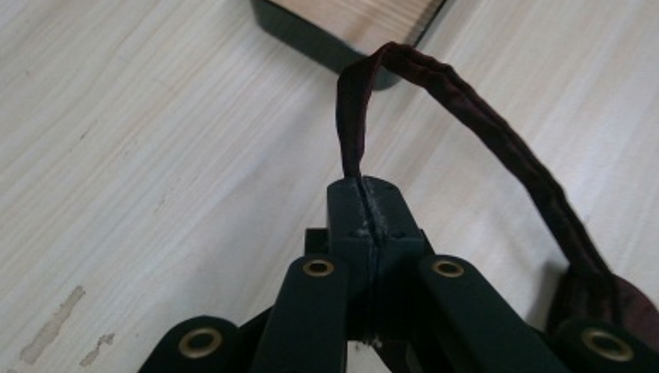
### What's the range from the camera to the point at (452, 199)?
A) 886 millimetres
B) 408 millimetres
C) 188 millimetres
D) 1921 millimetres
C

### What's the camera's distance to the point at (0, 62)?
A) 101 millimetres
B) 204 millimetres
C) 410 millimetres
B

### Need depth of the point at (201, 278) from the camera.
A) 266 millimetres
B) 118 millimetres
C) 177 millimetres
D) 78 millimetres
C

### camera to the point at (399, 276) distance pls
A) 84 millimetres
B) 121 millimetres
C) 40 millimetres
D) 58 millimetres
A

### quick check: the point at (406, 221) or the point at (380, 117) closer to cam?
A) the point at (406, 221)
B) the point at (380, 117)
A

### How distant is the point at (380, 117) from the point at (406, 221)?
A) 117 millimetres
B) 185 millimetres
A

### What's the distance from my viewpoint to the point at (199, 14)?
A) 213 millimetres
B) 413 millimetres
A

